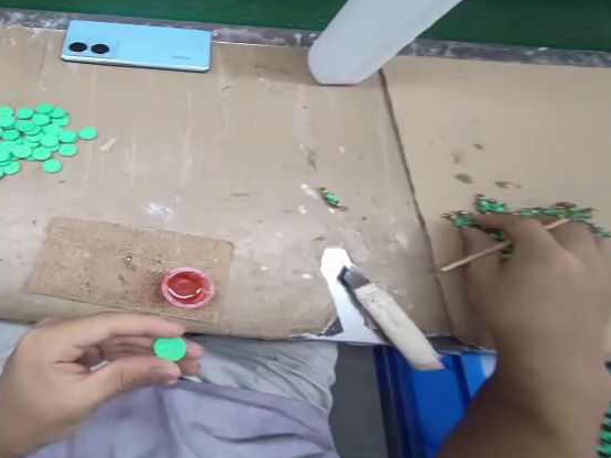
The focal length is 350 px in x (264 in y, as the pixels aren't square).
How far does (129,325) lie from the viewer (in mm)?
188

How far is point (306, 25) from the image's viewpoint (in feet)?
1.454

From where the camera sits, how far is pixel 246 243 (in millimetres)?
332

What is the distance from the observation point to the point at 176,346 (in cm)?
20.5

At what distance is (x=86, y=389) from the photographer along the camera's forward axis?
0.178 meters

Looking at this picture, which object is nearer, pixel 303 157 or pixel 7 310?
pixel 7 310

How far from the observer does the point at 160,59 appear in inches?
12.78

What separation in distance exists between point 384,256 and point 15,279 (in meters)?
0.323

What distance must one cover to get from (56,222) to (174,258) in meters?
0.112

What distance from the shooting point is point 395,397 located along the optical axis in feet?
2.031

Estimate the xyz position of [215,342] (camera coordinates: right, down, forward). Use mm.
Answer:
(-104, 181, 450)

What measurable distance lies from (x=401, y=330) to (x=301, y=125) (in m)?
0.254

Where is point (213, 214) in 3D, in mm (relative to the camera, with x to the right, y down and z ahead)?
(-76, -15, 323)

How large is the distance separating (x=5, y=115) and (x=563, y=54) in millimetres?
666

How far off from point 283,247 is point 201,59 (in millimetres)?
272

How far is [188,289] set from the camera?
11.49 inches

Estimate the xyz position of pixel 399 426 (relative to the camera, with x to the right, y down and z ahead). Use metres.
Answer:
(0.098, 0.332, 0.611)

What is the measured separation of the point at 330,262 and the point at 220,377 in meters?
0.215

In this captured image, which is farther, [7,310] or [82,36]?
[82,36]

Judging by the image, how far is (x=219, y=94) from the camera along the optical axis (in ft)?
1.168

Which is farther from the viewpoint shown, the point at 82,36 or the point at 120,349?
the point at 82,36
